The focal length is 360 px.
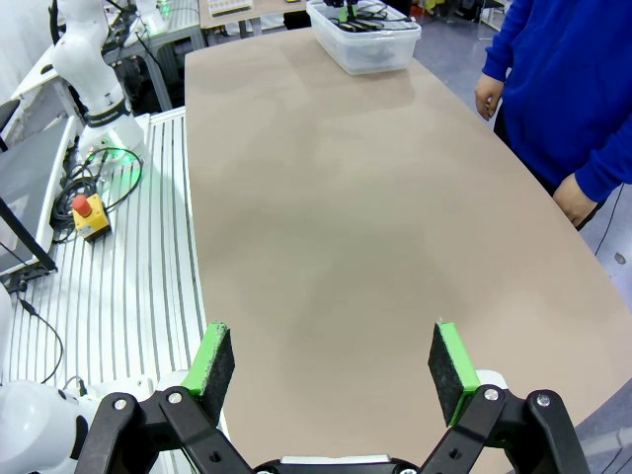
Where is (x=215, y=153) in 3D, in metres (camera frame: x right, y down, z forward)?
(-0.190, -0.173, 0.630)

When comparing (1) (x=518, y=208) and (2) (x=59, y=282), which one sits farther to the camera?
(2) (x=59, y=282)

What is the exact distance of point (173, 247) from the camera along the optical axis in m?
0.692

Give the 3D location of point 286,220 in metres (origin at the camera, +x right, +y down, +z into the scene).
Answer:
(-0.046, -0.038, 0.527)

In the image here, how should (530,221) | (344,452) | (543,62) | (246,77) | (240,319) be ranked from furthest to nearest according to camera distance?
1. (246,77)
2. (543,62)
3. (530,221)
4. (240,319)
5. (344,452)

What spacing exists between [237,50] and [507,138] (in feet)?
2.588

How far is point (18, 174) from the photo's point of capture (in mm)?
809

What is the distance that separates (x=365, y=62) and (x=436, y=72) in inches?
89.15

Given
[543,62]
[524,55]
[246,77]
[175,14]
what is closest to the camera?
[543,62]

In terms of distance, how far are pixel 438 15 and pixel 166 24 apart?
11.130 ft

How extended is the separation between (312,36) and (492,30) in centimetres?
375.6

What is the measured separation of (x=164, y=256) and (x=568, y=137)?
0.873m

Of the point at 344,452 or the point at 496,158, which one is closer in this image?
the point at 344,452

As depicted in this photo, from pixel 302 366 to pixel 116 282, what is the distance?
0.470 meters

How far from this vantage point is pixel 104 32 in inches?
25.50

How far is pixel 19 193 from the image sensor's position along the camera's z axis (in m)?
0.754

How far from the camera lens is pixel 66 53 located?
57.1 cm

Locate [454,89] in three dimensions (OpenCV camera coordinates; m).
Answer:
(1.052, -1.206, 2.412)

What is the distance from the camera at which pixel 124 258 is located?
2.236ft

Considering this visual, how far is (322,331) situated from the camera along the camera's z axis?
42.4cm

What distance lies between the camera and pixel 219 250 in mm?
501

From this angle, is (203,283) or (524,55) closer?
(203,283)

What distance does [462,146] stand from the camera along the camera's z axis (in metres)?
0.617
